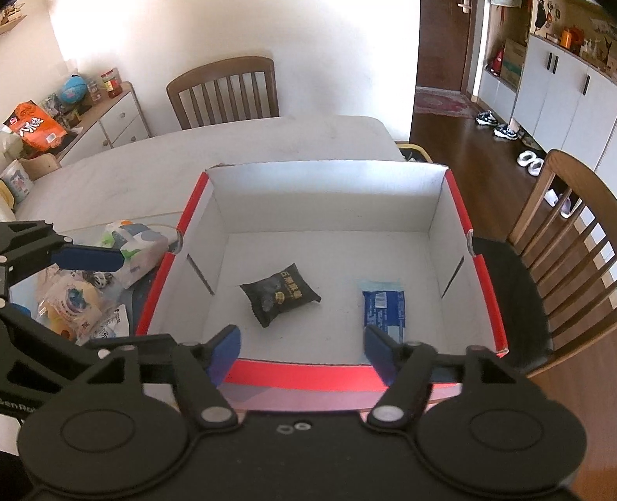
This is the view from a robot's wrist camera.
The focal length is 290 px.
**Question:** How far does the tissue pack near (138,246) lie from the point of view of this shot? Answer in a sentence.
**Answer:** Measured from the camera, the tissue pack near (138,246) is 34.1 cm away.

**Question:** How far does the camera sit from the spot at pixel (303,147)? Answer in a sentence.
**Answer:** The estimated depth of the spot at pixel (303,147) from the camera is 51.6 cm.

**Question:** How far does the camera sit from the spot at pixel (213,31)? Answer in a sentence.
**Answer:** The distance between the lens and the spot at pixel (213,31) is 88.9 cm.

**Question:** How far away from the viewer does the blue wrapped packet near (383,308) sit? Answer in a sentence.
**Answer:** The blue wrapped packet near (383,308) sits 28.8 cm from the camera.

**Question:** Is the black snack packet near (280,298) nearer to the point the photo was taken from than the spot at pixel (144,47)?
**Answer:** Yes

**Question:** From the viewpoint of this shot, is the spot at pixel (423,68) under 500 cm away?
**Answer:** Yes

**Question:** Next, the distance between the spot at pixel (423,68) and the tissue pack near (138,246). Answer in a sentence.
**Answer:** The distance from the spot at pixel (423,68) to the tissue pack near (138,246) is 300.8 cm.

